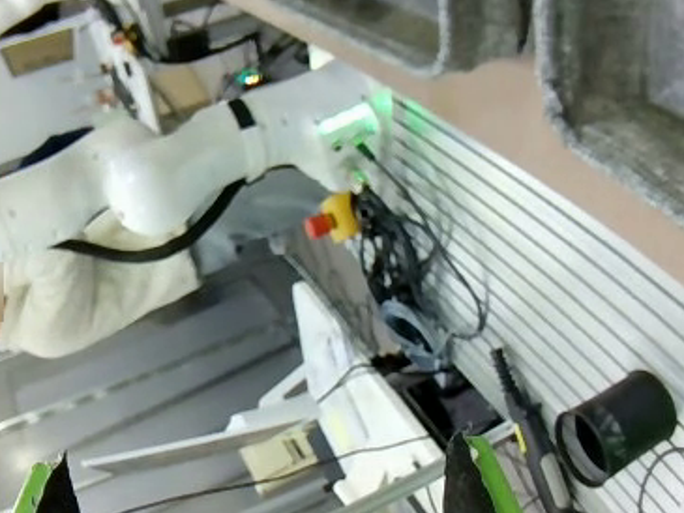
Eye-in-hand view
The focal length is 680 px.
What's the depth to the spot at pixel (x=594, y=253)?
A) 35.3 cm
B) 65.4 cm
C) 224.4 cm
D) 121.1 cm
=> B
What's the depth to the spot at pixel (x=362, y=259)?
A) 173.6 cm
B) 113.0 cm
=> B
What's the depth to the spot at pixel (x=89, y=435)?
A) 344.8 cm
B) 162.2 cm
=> A
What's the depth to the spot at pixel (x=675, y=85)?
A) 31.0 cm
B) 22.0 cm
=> A
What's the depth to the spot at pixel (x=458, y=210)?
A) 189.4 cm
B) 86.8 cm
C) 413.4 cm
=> B
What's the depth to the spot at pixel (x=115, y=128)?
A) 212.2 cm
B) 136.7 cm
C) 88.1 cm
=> C
